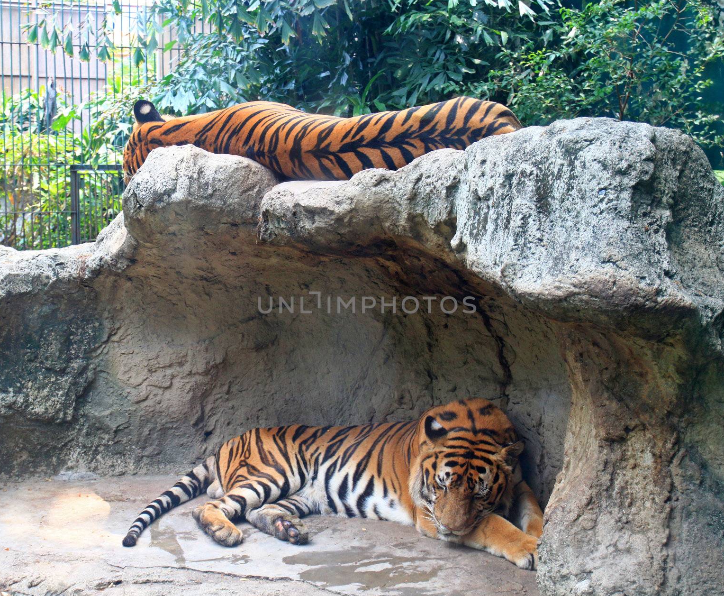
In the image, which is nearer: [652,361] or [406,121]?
[652,361]

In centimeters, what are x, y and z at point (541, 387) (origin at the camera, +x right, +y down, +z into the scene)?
(100, 50, 394)

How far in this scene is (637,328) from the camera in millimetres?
2134

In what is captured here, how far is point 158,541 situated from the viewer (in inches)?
147

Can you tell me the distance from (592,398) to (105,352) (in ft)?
10.8

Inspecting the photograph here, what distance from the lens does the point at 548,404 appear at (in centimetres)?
389

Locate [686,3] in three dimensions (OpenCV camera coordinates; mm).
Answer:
(2411, -2184, 5250)

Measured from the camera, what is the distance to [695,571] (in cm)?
243

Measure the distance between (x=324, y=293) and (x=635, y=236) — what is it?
9.00 feet

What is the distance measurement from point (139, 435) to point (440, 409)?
6.88 ft

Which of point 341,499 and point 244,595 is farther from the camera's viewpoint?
point 341,499

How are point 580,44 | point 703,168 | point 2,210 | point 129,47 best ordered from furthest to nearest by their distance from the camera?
point 2,210 > point 129,47 > point 580,44 > point 703,168

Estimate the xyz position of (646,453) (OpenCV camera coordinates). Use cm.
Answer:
(104, 57, 258)

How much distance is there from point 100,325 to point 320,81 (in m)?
2.88

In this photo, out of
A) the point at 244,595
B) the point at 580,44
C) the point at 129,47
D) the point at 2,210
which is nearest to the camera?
the point at 244,595

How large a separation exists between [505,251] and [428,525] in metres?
2.09

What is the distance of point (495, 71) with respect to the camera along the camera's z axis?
561 cm

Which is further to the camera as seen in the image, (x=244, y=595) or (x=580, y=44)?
(x=580, y=44)

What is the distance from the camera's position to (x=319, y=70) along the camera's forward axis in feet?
20.0

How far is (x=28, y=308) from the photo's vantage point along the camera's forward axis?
14.8ft

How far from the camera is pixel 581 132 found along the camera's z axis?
88.3 inches

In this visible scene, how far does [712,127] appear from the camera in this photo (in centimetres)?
519

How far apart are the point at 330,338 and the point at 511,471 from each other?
1.64m
